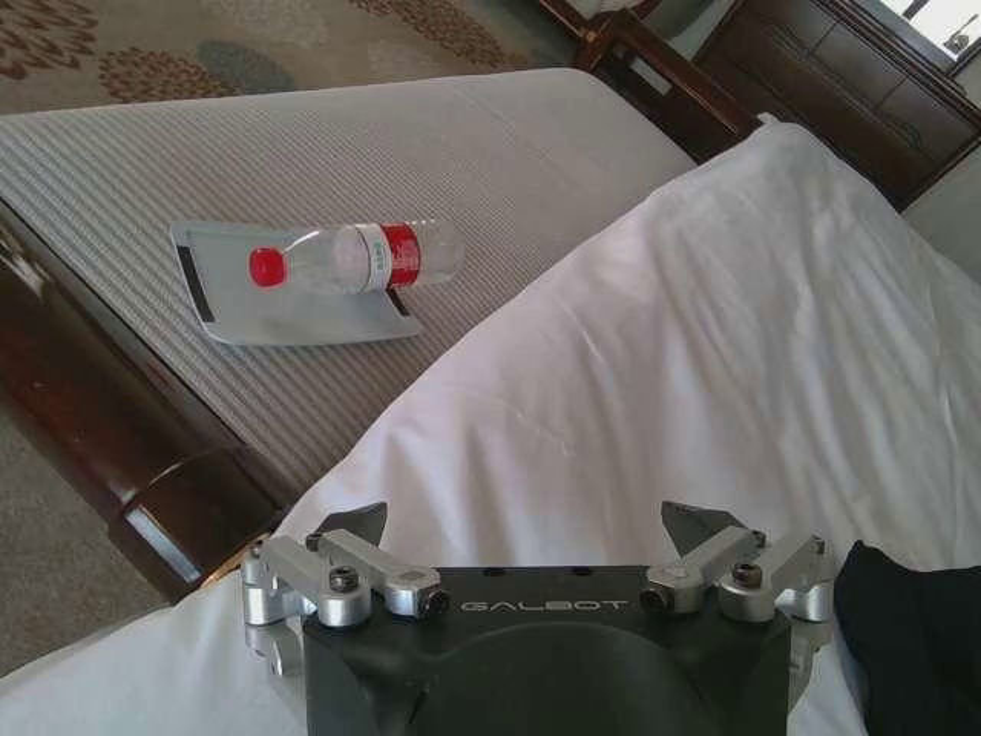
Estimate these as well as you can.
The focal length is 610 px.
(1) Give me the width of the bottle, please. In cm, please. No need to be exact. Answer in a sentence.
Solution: I'd put it at 6 centimetres.
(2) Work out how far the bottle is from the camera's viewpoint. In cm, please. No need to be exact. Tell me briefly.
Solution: Estimated at 54 centimetres.
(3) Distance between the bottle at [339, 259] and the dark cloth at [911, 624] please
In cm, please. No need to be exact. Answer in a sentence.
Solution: My estimate is 49 centimetres.
